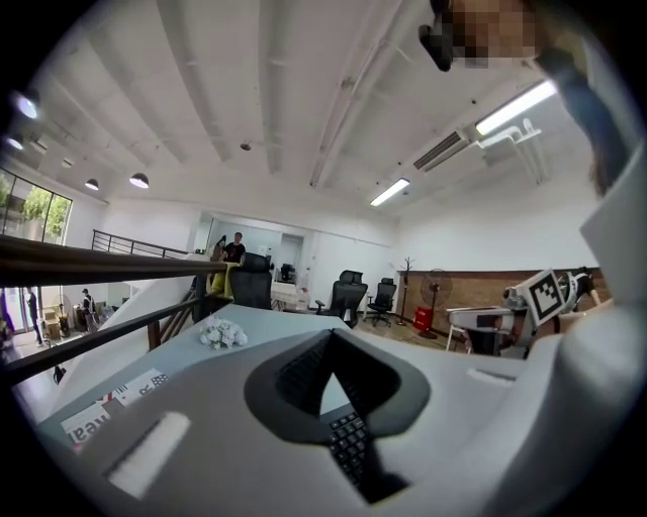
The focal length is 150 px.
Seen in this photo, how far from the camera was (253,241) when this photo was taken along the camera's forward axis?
5003 mm

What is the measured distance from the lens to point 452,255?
8.628 ft

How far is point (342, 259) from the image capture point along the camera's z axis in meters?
3.986

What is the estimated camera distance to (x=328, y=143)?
239.9cm

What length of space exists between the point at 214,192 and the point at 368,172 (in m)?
3.852

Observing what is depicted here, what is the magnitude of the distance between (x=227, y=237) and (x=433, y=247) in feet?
20.298

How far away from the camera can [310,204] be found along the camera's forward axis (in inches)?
150.53

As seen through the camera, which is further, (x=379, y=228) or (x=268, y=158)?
(x=379, y=228)

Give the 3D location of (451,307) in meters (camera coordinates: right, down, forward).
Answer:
(2.583, 1.067, 2.523)

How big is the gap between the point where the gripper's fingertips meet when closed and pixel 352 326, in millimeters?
1995

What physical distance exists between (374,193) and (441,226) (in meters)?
1.857

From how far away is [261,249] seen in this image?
5.039 metres

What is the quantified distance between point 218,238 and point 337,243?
4.140 metres

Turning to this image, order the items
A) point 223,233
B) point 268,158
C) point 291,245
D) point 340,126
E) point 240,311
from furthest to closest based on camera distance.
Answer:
1. point 291,245
2. point 223,233
3. point 268,158
4. point 340,126
5. point 240,311

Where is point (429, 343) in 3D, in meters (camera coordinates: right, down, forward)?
(1.884, 1.613, 2.236)

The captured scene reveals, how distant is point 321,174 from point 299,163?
612 millimetres

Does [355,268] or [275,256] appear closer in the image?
[355,268]

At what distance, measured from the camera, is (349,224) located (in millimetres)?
4015

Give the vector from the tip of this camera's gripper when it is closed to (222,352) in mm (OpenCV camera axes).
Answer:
(-344, 265, 281)

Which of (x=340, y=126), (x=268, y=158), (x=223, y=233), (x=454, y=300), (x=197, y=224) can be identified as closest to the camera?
(x=340, y=126)

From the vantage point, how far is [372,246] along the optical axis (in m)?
4.206

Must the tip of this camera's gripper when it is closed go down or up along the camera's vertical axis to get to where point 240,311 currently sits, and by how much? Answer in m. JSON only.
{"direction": "down", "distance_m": 0.289}

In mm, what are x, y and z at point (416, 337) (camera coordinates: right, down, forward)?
(1781, 1627, 2541)

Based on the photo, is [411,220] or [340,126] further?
[411,220]

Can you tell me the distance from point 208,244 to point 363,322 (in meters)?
5.158

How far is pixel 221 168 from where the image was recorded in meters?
3.322

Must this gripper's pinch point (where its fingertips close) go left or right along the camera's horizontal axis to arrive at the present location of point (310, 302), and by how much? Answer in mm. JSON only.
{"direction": "left", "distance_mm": 385}
